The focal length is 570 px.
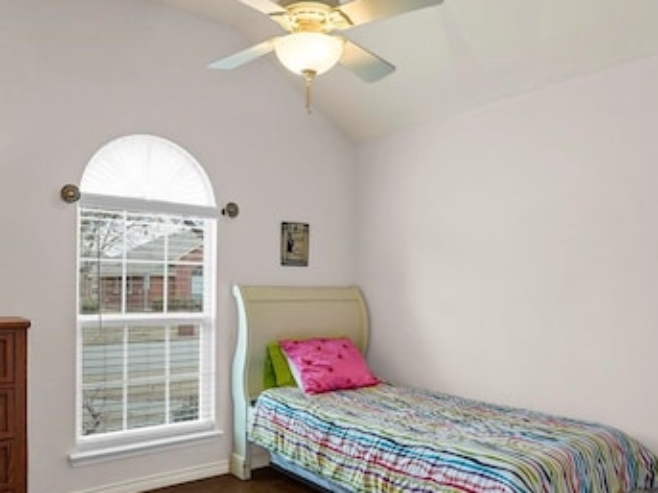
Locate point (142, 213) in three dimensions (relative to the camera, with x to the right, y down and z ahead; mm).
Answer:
(-1154, -194, 3527)

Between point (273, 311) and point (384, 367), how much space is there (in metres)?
1.00

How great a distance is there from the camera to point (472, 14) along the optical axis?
3103 mm

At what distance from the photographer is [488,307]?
3571 mm

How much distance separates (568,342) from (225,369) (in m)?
2.15

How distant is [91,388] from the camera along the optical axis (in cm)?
332

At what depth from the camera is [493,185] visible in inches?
141

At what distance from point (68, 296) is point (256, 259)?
4.12 ft

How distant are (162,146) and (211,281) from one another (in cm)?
92

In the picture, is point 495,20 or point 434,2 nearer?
point 434,2

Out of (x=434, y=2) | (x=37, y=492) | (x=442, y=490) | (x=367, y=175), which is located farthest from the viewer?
(x=367, y=175)

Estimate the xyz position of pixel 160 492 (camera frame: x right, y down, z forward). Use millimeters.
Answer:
(-1042, 1517, 3408)

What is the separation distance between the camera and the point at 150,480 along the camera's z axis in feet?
11.3

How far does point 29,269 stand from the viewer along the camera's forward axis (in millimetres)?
3082

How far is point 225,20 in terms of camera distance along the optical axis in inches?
151

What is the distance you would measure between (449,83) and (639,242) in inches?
57.6

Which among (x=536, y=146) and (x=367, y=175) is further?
(x=367, y=175)

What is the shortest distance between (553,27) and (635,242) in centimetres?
117

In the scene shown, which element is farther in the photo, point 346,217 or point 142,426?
point 346,217

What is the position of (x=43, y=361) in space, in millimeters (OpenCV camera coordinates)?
(-1591, 645, 3108)

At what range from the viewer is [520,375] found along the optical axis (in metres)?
3.37

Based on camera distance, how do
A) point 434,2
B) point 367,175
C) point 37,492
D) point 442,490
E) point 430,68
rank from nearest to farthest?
point 434,2
point 442,490
point 37,492
point 430,68
point 367,175

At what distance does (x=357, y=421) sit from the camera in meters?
2.97
